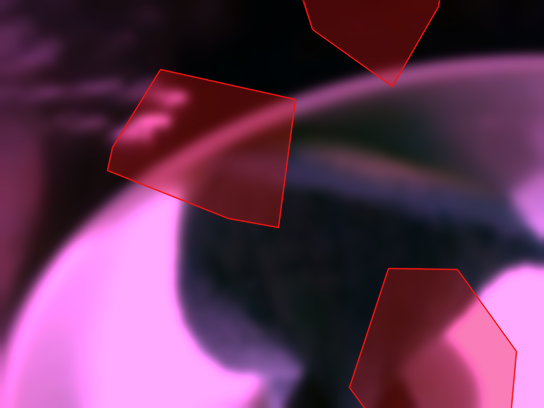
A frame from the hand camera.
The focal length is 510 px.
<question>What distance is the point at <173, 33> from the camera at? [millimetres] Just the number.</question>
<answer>88</answer>
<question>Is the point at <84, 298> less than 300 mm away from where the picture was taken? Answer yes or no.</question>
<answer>Yes.</answer>
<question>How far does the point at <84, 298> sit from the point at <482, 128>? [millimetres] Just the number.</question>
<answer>92</answer>
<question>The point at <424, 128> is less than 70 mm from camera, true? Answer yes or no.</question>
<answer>No.</answer>
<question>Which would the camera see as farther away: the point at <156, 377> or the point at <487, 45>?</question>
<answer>point at <156, 377></answer>
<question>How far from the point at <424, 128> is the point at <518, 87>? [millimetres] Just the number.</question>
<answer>18</answer>
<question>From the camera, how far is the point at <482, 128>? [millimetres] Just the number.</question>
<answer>93</answer>
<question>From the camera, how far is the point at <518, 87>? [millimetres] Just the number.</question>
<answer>87</answer>
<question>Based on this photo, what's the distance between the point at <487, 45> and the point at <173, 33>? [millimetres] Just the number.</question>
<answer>53</answer>
